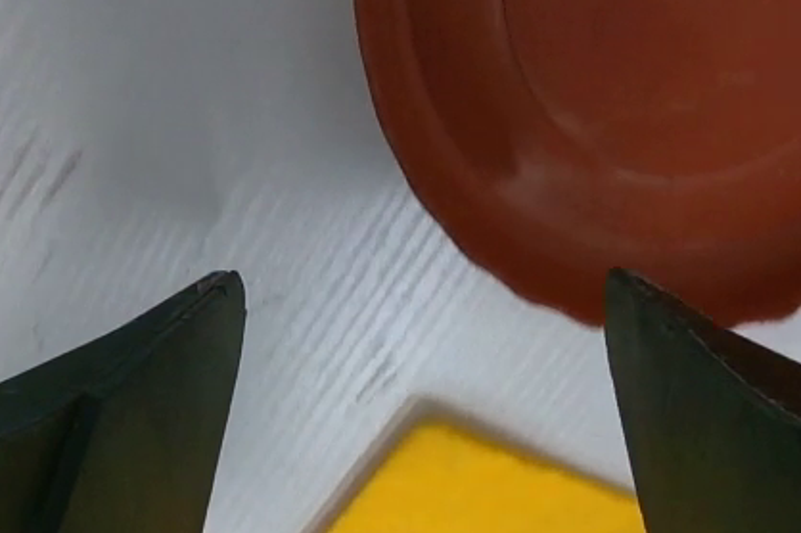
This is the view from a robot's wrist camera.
If this photo were placed immediately to the left of another photo, would the plate seen at (x=688, y=10) be closer to the join than to this photo's outer edge? Yes.
Suppose you stand behind the camera facing the same way. Which shoulder, left or right, is the plate seen at (x=688, y=10) farther from? Left.
